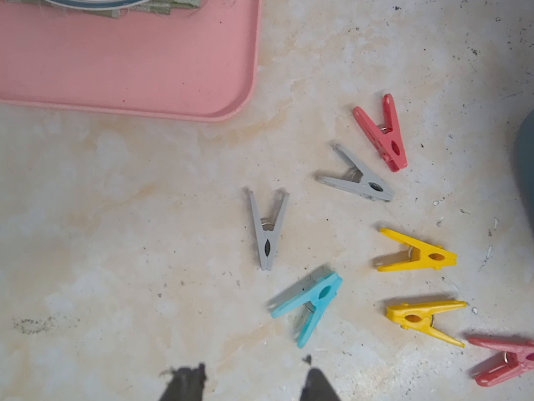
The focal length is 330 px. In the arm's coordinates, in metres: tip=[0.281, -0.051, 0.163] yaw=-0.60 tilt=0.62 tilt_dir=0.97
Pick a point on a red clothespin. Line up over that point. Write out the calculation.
Red clothespin: pixel (384, 135)
Going straight down, the gripper lands at: (237, 293)
Offset right in the picture ≈ 0.110 m
Offset up in the picture ≈ 0.108 m
Picture right, in the arm's axes = (cos(yaw), sin(yaw)) = (cos(-0.60), sin(-0.60)) = (0.825, -0.565)
Picture up, in the arm's axes = (-sin(yaw), cos(yaw)) = (0.565, 0.825)
Move = offset right × picture right + offset up × picture up = 0.110 × (0.825, -0.565) + 0.108 × (0.565, 0.825) = (0.152, 0.027) m
New position = tip + move = (0.281, -0.051) + (0.152, 0.027) = (0.433, -0.024) m
Distance to move = √(0.152² + 0.027²) = 0.154 m
Lined up already (within 0.02 m)? 0.154 ≥ 0.02, so no
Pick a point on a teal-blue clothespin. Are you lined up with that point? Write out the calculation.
Teal-blue clothespin: pixel (318, 296)
Going straight down, the gripper lands at: (237, 293)
Offset right in the picture ≈ 0.057 m
Offset up in the picture ≈ -0.001 m
Picture right, in the arm's axes = (cos(yaw), sin(yaw)) = (cos(-0.60), sin(-0.60)) = (0.825, -0.565)
Picture up, in the arm's axes = (-sin(yaw), cos(yaw)) = (0.565, 0.825)
Move = offset right × picture right + offset up × picture up = 0.057 × (0.825, -0.565) + (-0.001) × (0.565, 0.825) = (0.046, -0.033) m
New position = tip + move = (0.281, -0.051) + (0.046, -0.033) = (0.327, -0.084) m
Distance to move = √(0.046² + (-0.033)²) = 0.057 m
Lined up (within 0.02 m)? 0.057 ≥ 0.02, so no
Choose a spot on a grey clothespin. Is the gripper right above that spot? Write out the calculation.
Grey clothespin: pixel (368, 185)
Going straight down, the gripper lands at: (237, 293)
Offset right in the picture ≈ 0.096 m
Offset up in the picture ≈ 0.073 m
Picture right, in the arm's axes = (cos(yaw), sin(yaw)) = (cos(-0.60), sin(-0.60)) = (0.825, -0.565)
Picture up, in the arm's axes = (-sin(yaw), cos(yaw)) = (0.565, 0.825)
Move = offset right × picture right + offset up × picture up = 0.096 × (0.825, -0.565) + 0.073 × (0.565, 0.825) = (0.120, 0.006) m
New position = tip + move = (0.281, -0.051) + (0.120, 0.006) = (0.401, -0.045) m
Distance to move = √(0.120² + 0.006²) = 0.120 m
Lined up (within 0.02 m)? 0.120 ≥ 0.02, so no
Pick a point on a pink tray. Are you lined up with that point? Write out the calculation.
Pink tray: pixel (137, 65)
Going straight down, the gripper lands at: (237, 293)
Offset right in the picture ≈ -0.079 m
Offset up in the picture ≈ 0.165 m
Picture right, in the arm's axes = (cos(yaw), sin(yaw)) = (cos(-0.60), sin(-0.60)) = (0.825, -0.565)
Picture up, in the arm's axes = (-sin(yaw), cos(yaw)) = (0.565, 0.825)
Move = offset right × picture right + offset up × picture up = -0.079 × (0.825, -0.565) + 0.165 × (0.565, 0.825) = (0.028, 0.181) m
New position = tip + move = (0.281, -0.051) + (0.028, 0.181) = (0.309, 0.130) m
Distance to move = √(0.028² + 0.181²) = 0.183 m
Lined up (within 0.02 m)? 0.183 ≥ 0.02, so no
